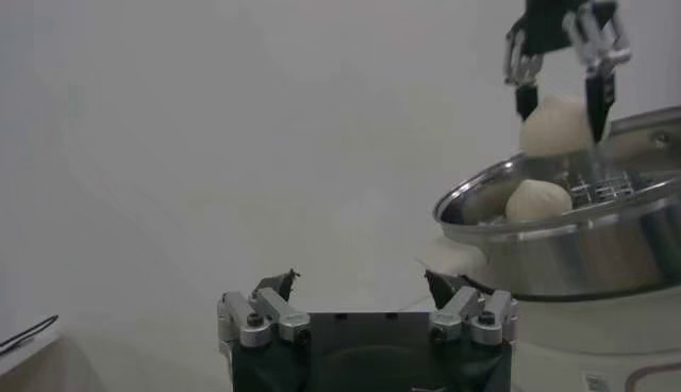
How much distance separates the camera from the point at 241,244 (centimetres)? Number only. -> 63.6
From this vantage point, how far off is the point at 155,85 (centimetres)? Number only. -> 57.7
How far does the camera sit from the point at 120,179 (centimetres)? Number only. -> 59.1
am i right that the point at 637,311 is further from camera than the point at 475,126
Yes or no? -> no
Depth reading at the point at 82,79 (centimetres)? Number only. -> 56.0
